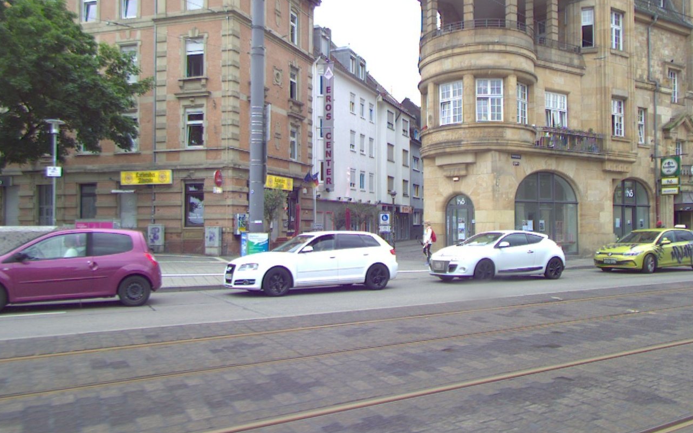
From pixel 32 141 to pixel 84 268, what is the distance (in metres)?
15.1

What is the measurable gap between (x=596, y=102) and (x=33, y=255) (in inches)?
941

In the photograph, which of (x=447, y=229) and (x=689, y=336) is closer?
(x=689, y=336)

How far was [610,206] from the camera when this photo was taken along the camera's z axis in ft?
98.1

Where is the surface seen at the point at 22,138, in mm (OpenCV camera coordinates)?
(-13291, -3094, 21757)

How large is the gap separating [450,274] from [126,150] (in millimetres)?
20381

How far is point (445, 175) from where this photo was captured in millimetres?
22943

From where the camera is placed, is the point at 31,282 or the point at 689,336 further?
the point at 31,282

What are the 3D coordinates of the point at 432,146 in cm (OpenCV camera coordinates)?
(367, -284, 2260)

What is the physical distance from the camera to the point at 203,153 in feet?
89.4

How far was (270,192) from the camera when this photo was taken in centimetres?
2541

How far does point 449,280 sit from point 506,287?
6.57 feet

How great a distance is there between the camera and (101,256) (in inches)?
387

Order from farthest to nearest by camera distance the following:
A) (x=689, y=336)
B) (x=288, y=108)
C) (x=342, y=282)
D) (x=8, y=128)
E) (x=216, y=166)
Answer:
(x=288, y=108), (x=216, y=166), (x=8, y=128), (x=342, y=282), (x=689, y=336)

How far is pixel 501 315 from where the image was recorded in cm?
781

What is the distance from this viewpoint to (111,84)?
2062cm

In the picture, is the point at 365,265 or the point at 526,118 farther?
the point at 526,118

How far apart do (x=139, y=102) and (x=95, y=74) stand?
9.07 m

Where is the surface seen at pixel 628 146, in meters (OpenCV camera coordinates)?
(13.69, -3.29, 25.78)

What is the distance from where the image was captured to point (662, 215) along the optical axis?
2796cm

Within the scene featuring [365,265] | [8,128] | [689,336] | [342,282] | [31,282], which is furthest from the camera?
[8,128]

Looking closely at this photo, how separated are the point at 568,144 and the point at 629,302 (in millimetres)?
16038

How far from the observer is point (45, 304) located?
973 centimetres
